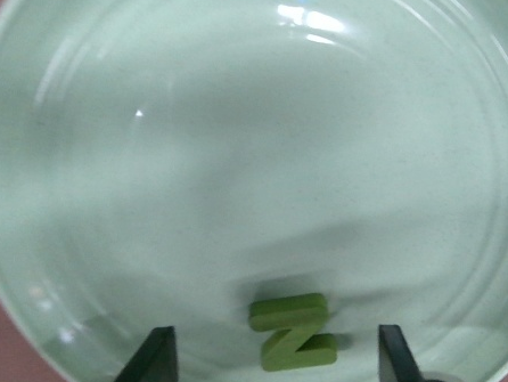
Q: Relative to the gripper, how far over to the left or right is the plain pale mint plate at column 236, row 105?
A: 1.3 cm to the left
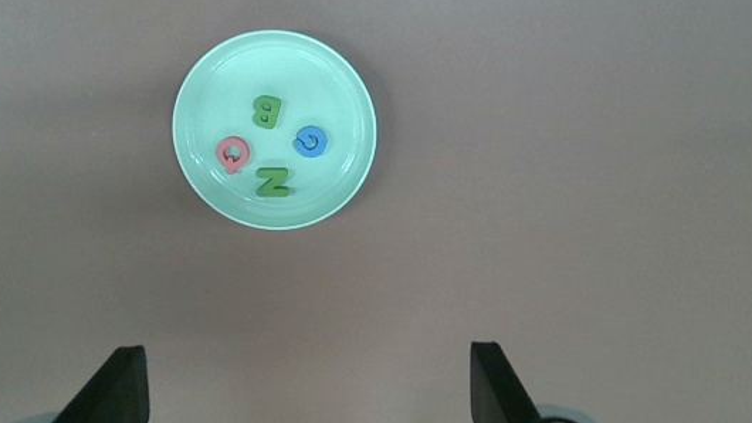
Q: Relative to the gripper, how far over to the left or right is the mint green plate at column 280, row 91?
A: 5.0 cm to the left
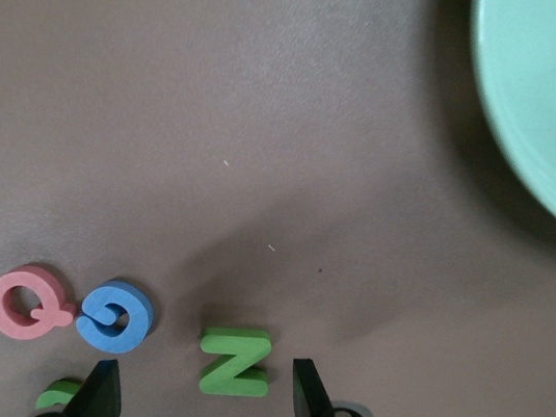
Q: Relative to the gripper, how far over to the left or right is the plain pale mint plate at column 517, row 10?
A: 12.1 cm to the right
